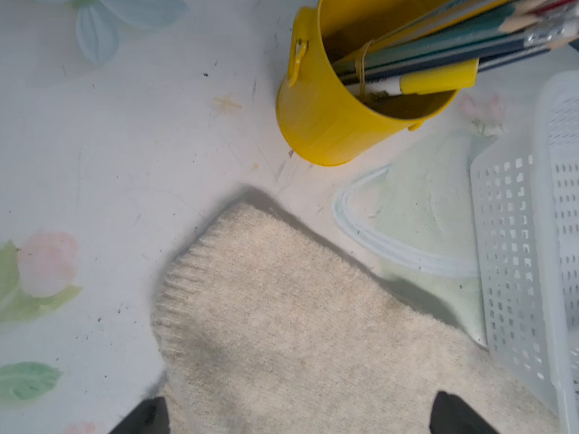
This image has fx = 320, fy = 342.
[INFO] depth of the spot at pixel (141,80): 26.1 centimetres
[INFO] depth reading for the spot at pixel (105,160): 25.3 centimetres
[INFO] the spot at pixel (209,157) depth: 27.0 centimetres
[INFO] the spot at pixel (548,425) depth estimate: 33.8 centimetres
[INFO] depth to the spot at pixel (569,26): 13.3 centimetres
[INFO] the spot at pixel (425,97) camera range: 20.2 centimetres
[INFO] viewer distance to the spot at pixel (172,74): 26.6 centimetres
